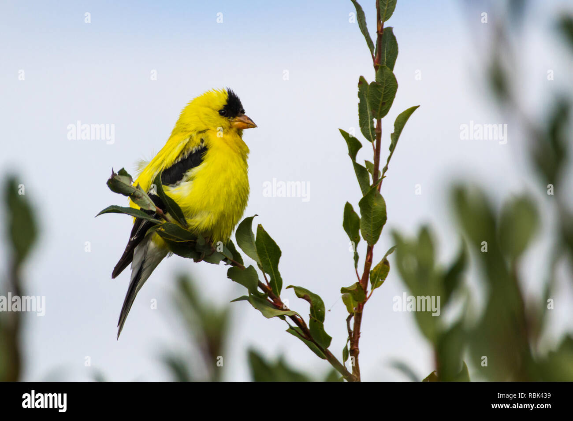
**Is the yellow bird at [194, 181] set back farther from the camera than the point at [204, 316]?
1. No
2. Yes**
2. Yes

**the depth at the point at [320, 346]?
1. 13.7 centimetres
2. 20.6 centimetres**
2. 20.6 centimetres

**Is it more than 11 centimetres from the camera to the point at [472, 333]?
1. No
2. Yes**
2. Yes

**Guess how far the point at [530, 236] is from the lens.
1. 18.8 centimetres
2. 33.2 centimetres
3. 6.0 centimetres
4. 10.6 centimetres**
1. 18.8 centimetres

